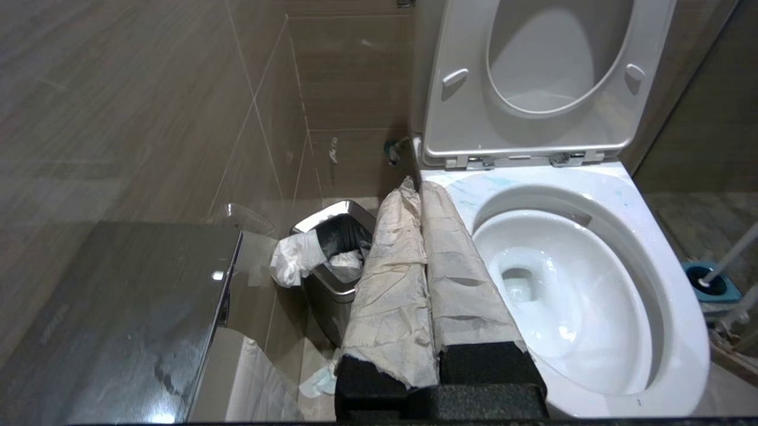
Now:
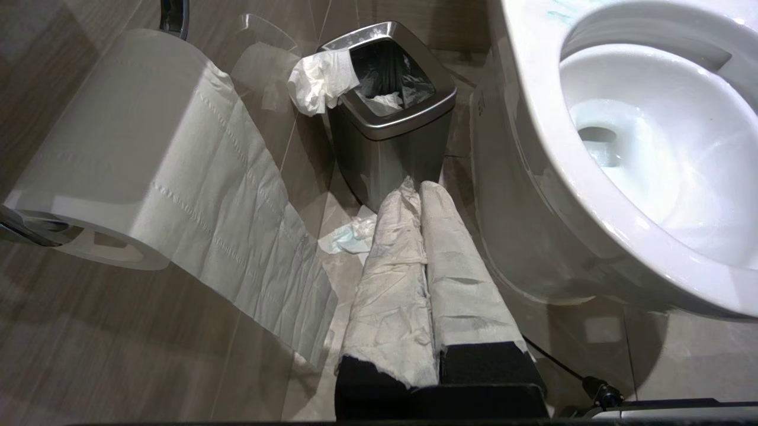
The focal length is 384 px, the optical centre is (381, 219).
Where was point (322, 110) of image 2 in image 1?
[298, 282]
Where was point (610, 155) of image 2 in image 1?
[530, 290]
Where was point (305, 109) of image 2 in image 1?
[284, 283]
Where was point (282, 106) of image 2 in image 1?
[265, 282]
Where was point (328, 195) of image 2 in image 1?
[305, 340]
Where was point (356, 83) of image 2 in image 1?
[324, 259]
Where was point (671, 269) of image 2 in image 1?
[566, 403]
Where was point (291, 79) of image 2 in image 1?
[272, 264]
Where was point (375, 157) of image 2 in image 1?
[344, 313]
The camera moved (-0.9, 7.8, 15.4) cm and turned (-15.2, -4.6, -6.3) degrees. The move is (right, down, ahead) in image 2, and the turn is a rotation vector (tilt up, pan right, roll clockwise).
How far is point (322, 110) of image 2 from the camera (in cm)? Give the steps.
Same point in image 1: (298, 282)
Lens distortion: small
Corrected for the turn = (298, 282) rotated by (15.2, 4.6, 6.3) degrees = (330, 172)
Shift in y = 172 - 110 = 62 px
Pixels from centre = 172 - 219 = -47 px
Depth = (focal length * move down - pixels from centre * move ahead) / shift = (384 * 7.8 - (-47) * 15.4) / 62 = (2995.2 - (-723.8)) / 62 = 3719 / 62 = 60.0 cm
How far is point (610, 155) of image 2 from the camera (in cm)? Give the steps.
Same point in image 1: (530, 290)
Lens distortion: small
Corrected for the turn = (530, 290) rotated by (15.2, 4.6, 6.3) degrees = (560, 206)
Shift in y = 206 - 155 = 51 px
Pixels from centre = 206 - 219 = -13 px
Depth = (focal length * move down - pixels from centre * move ahead) / shift = (384 * 7.8 - (-13) * 15.4) / 51 = (2995.2 - (-200.2)) / 51 = 3195.4 / 51 = 62.7 cm
